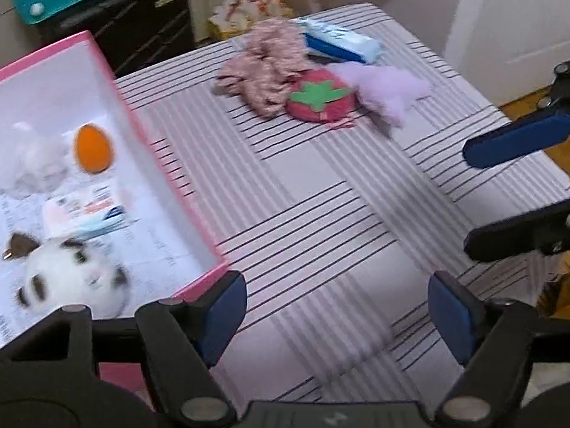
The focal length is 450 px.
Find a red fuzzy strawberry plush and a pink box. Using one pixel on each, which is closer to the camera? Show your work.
Red fuzzy strawberry plush: at (319, 99), depth ~ 44.3 cm
Pink box: at (60, 88), depth ~ 38.0 cm
Comparison: 38.0 < 44.3
Closer to the camera: pink box
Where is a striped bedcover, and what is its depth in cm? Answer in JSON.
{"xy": [335, 225], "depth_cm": 39.2}
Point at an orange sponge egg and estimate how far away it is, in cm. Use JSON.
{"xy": [93, 148], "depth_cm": 37.6}
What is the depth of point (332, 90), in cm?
44.6
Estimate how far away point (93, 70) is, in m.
0.39
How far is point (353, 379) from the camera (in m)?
0.31
